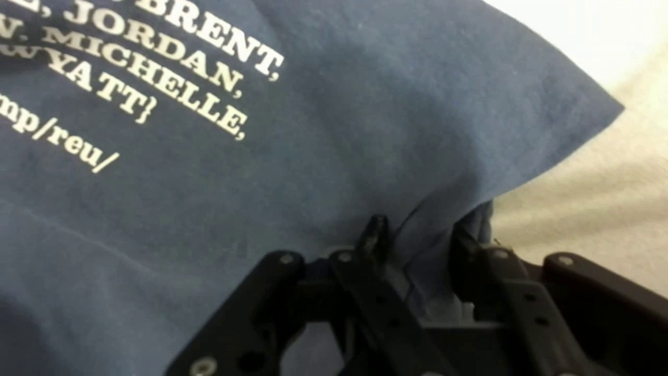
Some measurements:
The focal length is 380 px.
### Estimate the camera's range to the T-shirt located at column 292, row 152. I need it in cm. Round it.
16 centimeters from the camera.

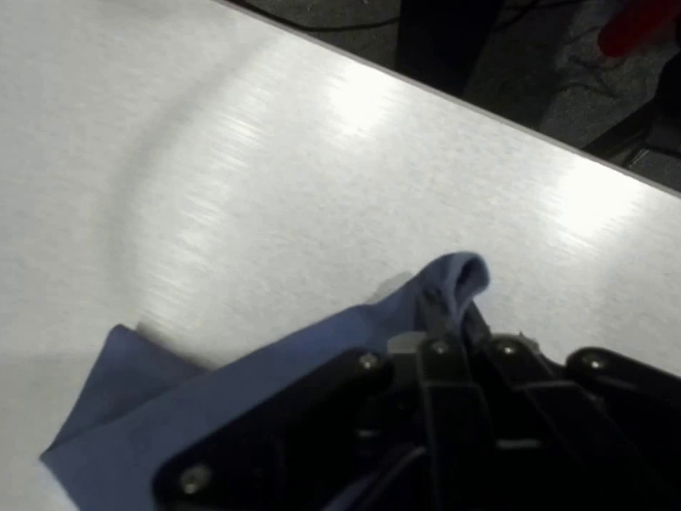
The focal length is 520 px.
### Estimate the camera's range to the T-shirt located at column 286, row 359. I need it in cm. Round it.
18 centimeters from the camera.

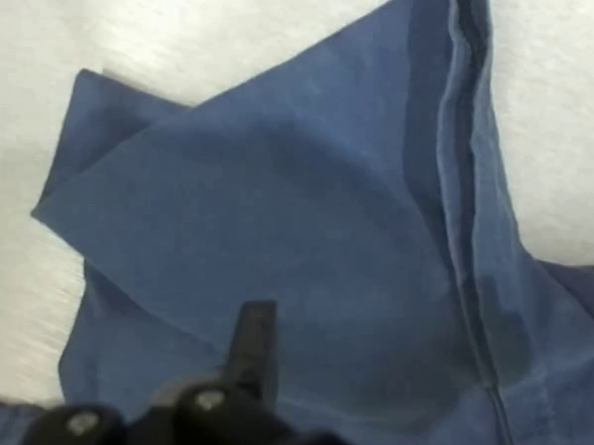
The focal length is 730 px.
### Estimate the camera's range to the point at column 460, row 156. I need it in cm. Round it.
23 centimeters from the camera.

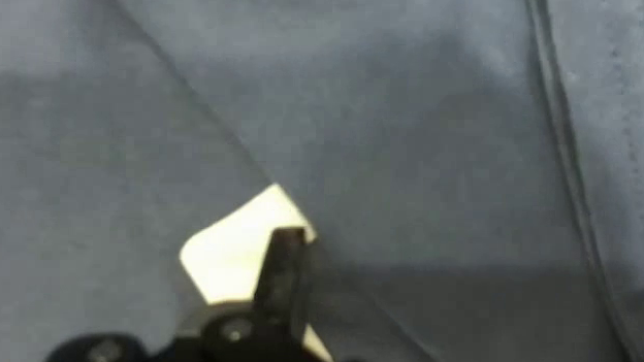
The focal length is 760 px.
### Estimate the camera's range to the point at column 457, row 51. I need it in cm. Round it.
14 centimeters from the camera.

